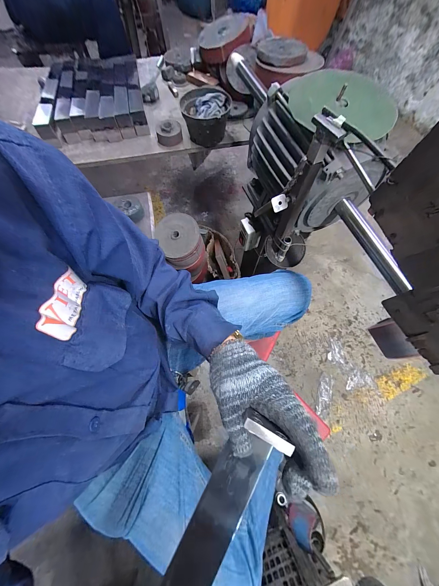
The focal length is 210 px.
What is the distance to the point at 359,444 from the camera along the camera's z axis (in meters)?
1.034

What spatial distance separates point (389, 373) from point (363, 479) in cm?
52.1

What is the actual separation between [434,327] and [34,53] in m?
1.964

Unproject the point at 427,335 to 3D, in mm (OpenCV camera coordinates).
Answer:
(268, 55, 276)

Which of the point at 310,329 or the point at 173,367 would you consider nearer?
the point at 173,367

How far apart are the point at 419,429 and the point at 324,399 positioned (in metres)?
0.469

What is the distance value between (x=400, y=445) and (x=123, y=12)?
3209mm

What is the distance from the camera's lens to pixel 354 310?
1279 millimetres

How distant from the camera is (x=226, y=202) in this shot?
61.12 inches

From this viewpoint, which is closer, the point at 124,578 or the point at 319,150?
the point at 319,150

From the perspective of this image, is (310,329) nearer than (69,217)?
No

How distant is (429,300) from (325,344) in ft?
3.440

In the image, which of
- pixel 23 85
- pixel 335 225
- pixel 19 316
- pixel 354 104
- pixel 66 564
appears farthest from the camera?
pixel 335 225

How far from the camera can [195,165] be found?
153.6 centimetres

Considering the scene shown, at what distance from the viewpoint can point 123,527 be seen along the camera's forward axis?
0.372 m

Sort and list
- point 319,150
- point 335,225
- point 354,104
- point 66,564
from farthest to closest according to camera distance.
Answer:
point 335,225
point 66,564
point 354,104
point 319,150

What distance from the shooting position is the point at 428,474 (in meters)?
1.001

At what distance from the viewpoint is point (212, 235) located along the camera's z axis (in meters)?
1.012

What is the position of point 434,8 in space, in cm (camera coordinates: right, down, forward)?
(152.4, -201.5, 151.5)

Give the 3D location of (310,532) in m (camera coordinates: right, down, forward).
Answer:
(0.266, 0.697, 0.623)

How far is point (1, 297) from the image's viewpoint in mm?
173

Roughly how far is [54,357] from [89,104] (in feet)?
3.532

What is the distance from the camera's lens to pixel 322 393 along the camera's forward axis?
3.654ft
